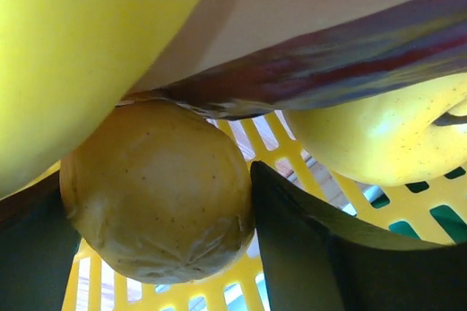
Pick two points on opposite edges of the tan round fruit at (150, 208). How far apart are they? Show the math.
True span ~ 5.4 cm
Edges: (101, 256), (227, 135)
Span in pixels = sqrt((227 - 101)**2 + (256 - 135)**2) = 175 px
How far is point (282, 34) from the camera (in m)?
0.06
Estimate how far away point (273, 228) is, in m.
0.11
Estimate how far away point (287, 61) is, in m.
0.07
